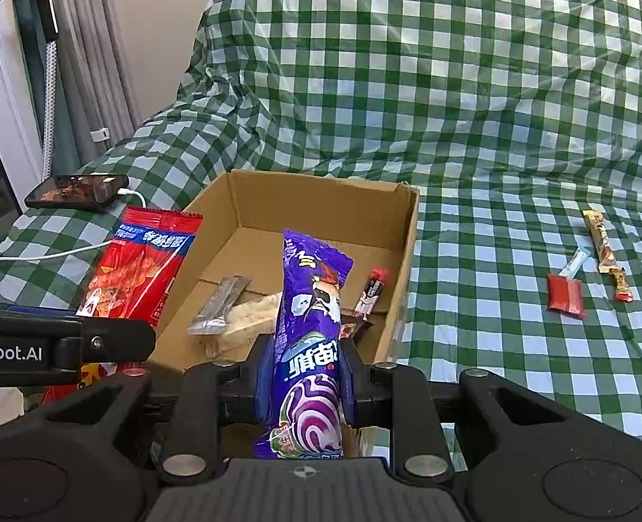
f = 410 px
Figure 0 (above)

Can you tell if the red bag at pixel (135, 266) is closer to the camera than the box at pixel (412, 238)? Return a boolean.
True
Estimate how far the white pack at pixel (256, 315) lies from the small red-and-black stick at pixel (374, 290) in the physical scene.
About 14.5 cm
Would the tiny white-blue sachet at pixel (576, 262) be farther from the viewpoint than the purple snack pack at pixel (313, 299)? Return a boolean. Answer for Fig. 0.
True
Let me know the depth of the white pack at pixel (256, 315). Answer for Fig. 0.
About 46.2 cm
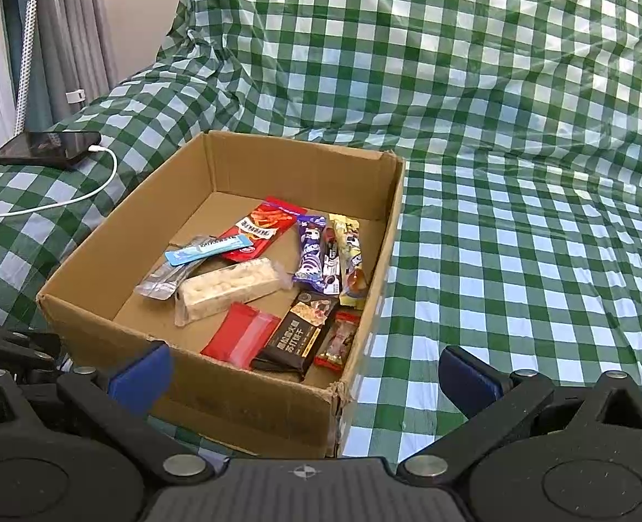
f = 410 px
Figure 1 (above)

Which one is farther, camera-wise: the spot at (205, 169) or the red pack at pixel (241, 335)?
The spot at (205, 169)
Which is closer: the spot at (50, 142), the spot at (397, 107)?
The spot at (50, 142)
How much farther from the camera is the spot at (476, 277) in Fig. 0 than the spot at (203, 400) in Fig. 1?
25.6 cm
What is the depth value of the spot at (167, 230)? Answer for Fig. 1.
About 50.0 cm
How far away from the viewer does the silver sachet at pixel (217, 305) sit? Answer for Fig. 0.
About 45.8 cm
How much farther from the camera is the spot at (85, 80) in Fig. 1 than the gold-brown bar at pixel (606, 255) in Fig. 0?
37.4 cm
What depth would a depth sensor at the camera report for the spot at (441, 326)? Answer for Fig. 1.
About 45.3 cm
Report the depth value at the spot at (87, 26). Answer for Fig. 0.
About 83.1 cm
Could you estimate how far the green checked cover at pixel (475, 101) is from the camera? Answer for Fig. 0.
About 70.0 cm
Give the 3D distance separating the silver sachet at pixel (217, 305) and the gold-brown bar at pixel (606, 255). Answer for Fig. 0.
About 57.6 cm
